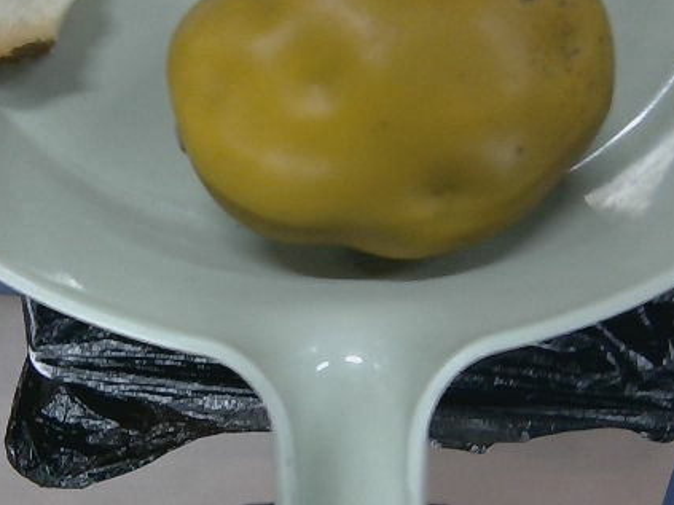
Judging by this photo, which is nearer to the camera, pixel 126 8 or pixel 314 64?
pixel 314 64

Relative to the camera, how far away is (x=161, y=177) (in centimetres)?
18.5

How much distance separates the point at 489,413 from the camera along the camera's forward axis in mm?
384

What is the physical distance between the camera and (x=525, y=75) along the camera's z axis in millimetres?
140

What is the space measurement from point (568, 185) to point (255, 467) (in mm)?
353

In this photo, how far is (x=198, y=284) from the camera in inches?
6.35

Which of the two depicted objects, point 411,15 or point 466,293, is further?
point 466,293

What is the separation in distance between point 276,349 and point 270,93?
0.162ft

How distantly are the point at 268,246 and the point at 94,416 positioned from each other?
23.6cm

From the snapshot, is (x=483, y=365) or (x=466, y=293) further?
(x=483, y=365)

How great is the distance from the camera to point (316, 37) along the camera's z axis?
13.7 centimetres

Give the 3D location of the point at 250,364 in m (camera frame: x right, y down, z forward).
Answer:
(-0.016, 0.021, 0.140)

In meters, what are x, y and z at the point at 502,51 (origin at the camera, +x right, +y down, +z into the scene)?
(0.030, -0.036, 0.139)

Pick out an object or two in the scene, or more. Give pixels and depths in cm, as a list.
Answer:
- black bag bin (576, 375): 37.8 cm
- pale dustpan (99, 225): 16.7 cm

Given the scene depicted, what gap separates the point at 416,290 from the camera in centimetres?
16.3

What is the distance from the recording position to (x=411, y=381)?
0.460 ft

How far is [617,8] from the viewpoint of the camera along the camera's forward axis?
0.183 meters

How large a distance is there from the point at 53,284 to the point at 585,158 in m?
0.125
